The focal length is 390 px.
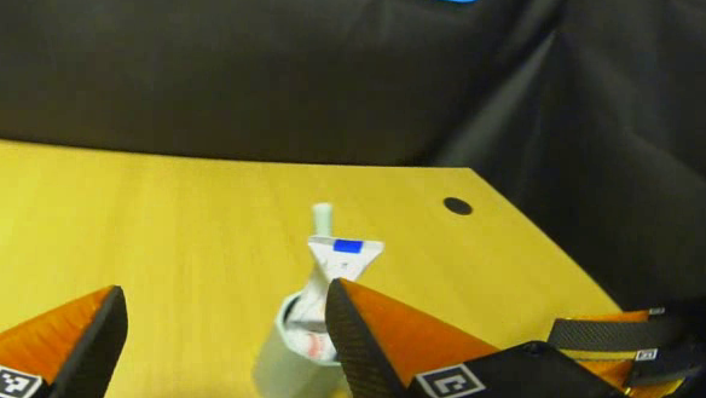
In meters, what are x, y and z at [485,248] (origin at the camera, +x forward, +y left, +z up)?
(0.538, -0.195, -0.086)

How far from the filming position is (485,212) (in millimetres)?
628

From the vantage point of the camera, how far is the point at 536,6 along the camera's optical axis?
62.4 centimetres

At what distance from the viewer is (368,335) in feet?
0.393

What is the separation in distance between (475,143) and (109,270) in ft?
2.253

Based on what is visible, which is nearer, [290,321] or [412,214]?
[290,321]

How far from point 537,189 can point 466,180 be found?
218 millimetres

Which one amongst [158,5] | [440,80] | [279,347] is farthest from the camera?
[440,80]

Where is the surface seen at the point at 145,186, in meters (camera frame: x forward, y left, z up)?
(0.440, 0.260, 0.011)

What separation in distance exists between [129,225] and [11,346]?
1.095 ft

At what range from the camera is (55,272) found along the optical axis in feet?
0.913

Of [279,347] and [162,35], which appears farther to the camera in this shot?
[162,35]

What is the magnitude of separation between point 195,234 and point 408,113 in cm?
42.0

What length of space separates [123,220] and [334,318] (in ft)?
1.083

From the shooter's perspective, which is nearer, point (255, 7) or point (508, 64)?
point (255, 7)

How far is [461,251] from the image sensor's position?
20.47 inches

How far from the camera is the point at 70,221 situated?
33.8 centimetres

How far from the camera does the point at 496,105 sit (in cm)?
72.5

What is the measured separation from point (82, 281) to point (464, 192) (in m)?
0.586

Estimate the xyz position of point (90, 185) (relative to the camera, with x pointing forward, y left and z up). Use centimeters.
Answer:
(40.1, 32.3, 0.7)

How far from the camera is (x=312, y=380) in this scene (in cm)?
23.0

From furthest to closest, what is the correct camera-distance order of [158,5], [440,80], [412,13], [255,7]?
1. [440,80]
2. [412,13]
3. [255,7]
4. [158,5]

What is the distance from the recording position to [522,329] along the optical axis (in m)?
0.411
